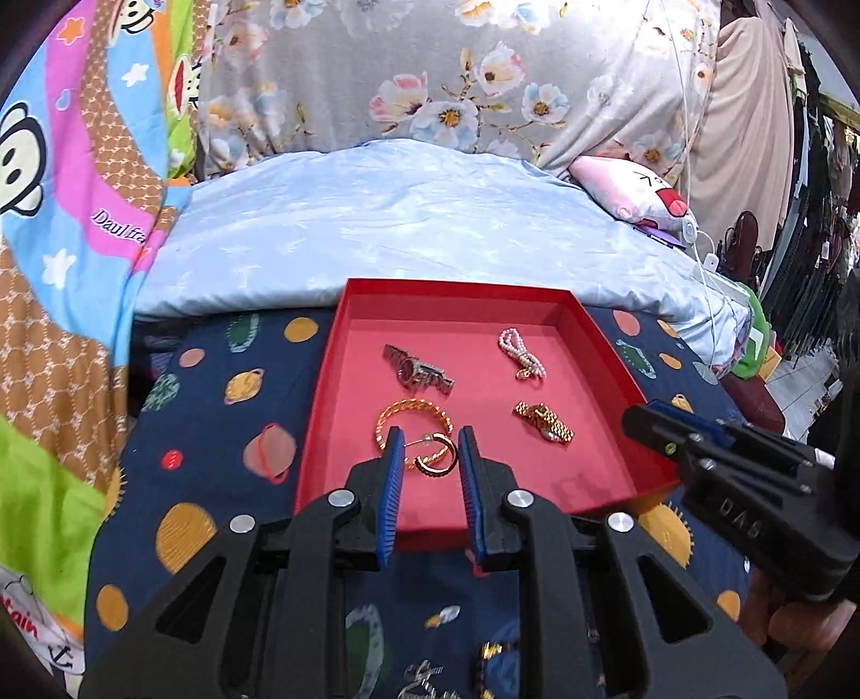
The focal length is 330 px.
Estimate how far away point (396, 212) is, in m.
0.520
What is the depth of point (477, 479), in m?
0.087
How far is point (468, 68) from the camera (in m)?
0.728
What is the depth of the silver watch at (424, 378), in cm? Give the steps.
Actual span ≈ 6.3 cm
Edges: (388, 360), (450, 392)
Apparent span = √((450 − 388)² + (392 − 360)²) = 70 px
Distance from the camera = focal length × actual span ÷ apparent span = 330 × 6.3 ÷ 70 = 29.7 cm
